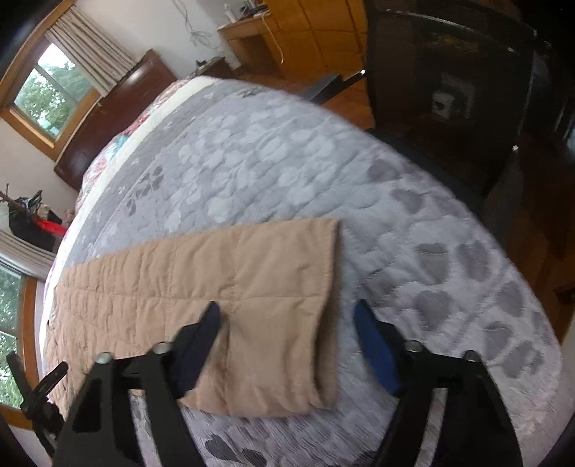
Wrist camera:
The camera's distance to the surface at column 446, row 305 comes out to 96 mm.
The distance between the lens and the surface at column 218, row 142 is 208 mm.
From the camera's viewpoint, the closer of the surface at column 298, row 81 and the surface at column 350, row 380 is the surface at column 350, row 380.
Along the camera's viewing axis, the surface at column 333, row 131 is 160 mm out.
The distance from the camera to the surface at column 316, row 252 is 119 mm.
